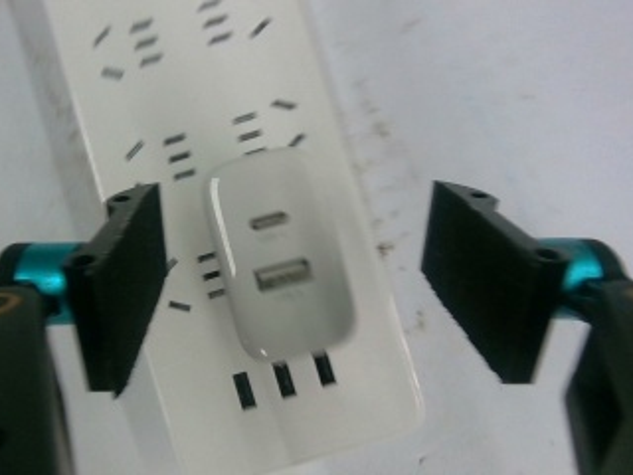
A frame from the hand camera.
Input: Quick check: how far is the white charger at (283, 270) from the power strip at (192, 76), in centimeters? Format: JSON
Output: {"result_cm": 7}
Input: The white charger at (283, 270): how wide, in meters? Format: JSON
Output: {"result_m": 0.04}
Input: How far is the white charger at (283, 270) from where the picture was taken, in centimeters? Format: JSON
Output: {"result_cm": 14}
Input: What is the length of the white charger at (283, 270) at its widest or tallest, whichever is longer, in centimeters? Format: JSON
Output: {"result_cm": 7}
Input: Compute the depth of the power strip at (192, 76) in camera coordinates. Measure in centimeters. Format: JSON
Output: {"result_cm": 15}
